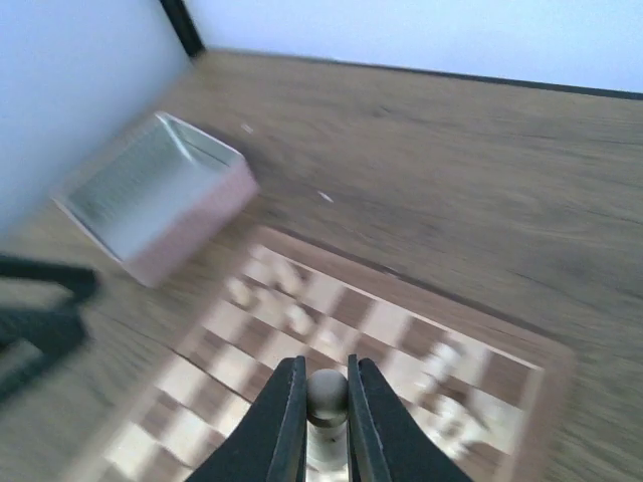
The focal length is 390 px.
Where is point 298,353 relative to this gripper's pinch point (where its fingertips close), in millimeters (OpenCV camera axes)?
(-18, 55, 216)

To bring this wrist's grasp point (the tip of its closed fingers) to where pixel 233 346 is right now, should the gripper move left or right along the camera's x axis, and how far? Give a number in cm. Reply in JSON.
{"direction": "left", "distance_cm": 7.3}

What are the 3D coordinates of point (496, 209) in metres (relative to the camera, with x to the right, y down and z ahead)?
(0.173, -0.031, 0.380)

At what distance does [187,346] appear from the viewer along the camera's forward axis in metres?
0.335

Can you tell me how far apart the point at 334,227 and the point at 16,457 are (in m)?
0.350

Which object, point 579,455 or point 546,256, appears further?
point 546,256

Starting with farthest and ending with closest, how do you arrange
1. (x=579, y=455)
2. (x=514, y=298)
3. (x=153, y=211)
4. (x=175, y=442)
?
(x=153, y=211), (x=514, y=298), (x=175, y=442), (x=579, y=455)

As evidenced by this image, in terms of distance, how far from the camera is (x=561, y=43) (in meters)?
0.449

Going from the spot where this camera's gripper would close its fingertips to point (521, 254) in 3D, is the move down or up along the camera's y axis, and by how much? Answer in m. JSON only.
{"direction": "up", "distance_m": 0.022}

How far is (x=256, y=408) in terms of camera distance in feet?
0.225

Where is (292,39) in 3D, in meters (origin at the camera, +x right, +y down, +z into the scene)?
(-0.044, -0.328, 0.635)

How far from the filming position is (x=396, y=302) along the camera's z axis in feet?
1.049

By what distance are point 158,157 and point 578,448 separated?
0.544 meters

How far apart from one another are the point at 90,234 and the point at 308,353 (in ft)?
0.902

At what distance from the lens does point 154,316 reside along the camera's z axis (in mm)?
391

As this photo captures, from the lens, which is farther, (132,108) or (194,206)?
(132,108)

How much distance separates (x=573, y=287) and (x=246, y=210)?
0.329 metres

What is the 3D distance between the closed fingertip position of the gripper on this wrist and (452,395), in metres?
0.210

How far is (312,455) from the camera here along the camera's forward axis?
0.321ft

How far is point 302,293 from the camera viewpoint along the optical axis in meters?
0.342

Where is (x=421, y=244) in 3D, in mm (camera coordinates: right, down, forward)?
(97, 3, 375)

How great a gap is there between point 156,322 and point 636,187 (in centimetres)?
47.6

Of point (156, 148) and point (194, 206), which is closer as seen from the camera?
point (194, 206)

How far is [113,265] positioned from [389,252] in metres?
0.310

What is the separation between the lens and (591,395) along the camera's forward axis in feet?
0.900

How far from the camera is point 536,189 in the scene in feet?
1.258

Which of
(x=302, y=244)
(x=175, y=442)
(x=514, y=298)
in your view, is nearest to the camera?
(x=175, y=442)
